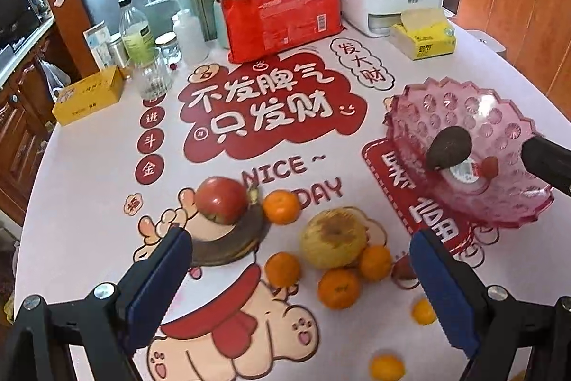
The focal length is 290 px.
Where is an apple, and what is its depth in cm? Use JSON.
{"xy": [221, 205], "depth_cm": 32.4}
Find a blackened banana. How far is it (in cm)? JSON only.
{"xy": [228, 243], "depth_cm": 31.6}
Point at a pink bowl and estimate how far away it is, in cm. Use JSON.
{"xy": [488, 125], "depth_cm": 41.2}
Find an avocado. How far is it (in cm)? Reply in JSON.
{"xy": [448, 147], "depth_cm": 36.7}
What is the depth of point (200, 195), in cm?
32.8
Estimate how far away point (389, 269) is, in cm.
28.8
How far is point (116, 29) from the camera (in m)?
0.614
